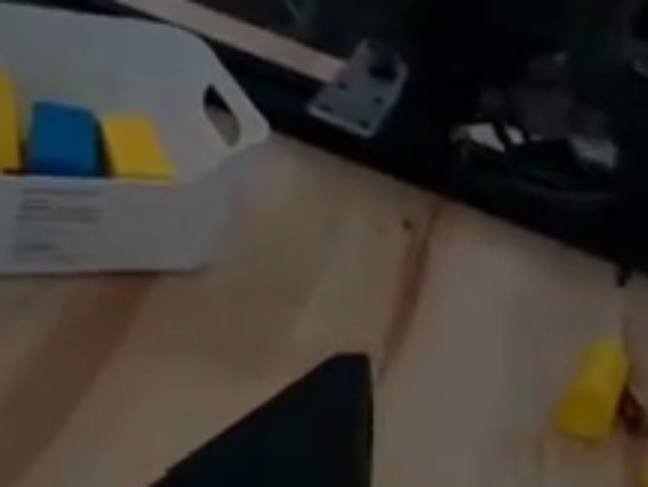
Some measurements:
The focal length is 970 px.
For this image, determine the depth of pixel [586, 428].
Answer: I'd estimate 49 cm.
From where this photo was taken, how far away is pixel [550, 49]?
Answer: Maybe 63 cm.
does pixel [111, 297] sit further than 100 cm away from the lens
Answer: no
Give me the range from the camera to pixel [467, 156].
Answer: It's roughly 70 cm from the lens.
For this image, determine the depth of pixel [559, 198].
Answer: 68 cm from the camera.
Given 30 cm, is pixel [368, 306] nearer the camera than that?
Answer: no
